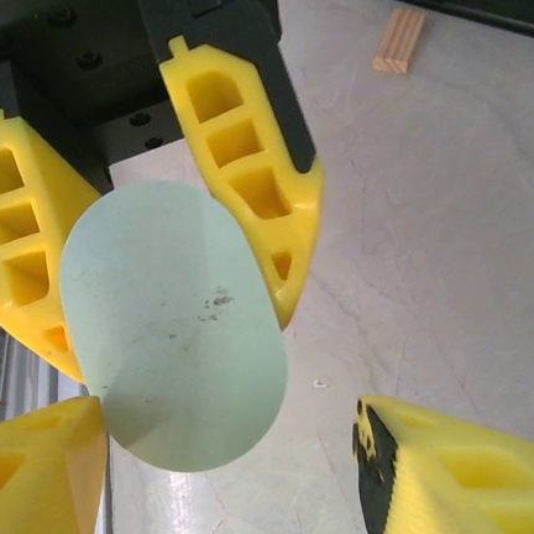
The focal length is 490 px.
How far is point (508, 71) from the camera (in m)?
0.397
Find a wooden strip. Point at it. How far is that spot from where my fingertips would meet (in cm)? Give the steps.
Where the fingertips would meet: at (230, 422), depth ≈ 9.3 cm
Wooden strip: at (397, 48), depth ≈ 41.9 cm
Ahead = object depth − fingertip depth = 41.9 − 9.3 = 32.6 cm
Right of the fingertips ≈ 15.0 cm
Down from the fingertips ≈ -20.0 cm
Straight-line distance = √(ahead² + right² + down²) = √(32.6² + 15.0² + (-20.0)²) = 41.1 cm
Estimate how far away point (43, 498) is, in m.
0.063
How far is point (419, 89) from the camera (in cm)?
41.3
